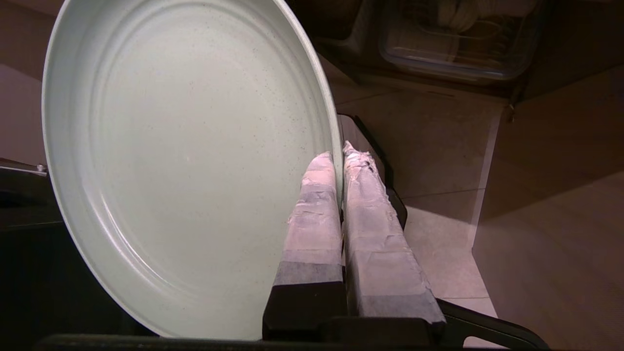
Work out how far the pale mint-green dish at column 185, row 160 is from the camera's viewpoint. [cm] The pale mint-green dish at column 185, row 160 sits about 18 cm away.
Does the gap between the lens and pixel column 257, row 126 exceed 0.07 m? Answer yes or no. yes
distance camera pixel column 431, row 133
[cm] About 88 cm.
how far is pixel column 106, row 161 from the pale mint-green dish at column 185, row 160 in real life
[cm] Close to 6 cm.
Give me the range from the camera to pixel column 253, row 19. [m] Close to 0.15 m.
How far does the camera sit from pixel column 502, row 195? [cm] Somewhere near 66 cm.
